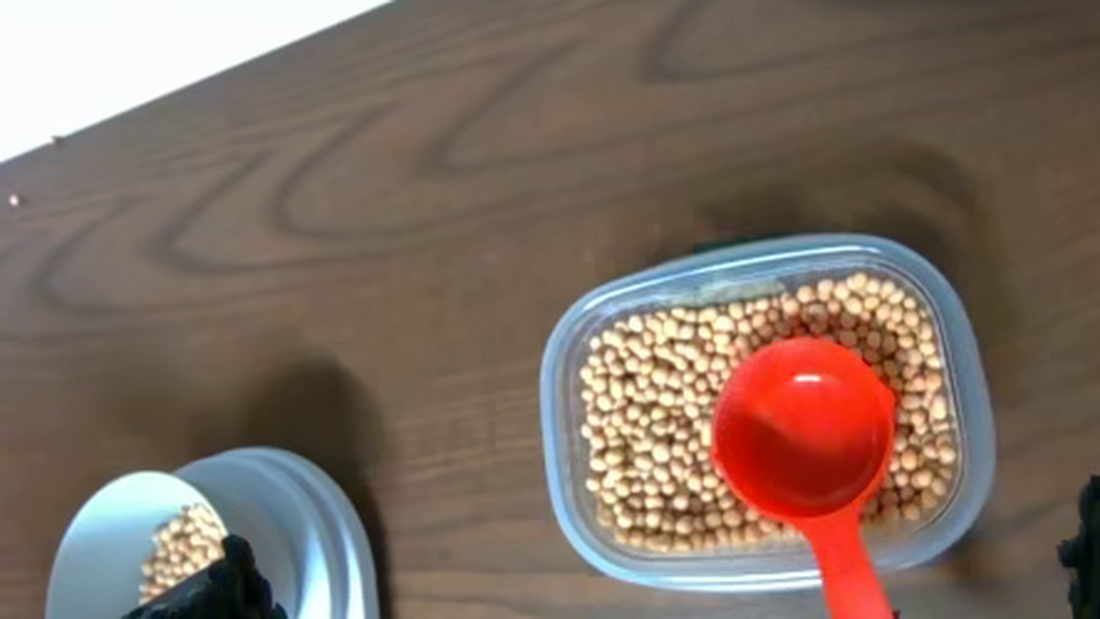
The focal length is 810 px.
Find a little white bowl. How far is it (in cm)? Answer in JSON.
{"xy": [95, 580], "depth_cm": 38.5}
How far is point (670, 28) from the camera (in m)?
0.406
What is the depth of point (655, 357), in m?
0.326
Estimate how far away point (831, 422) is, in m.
0.294
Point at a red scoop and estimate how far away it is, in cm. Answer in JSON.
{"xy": [806, 414], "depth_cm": 29.8}
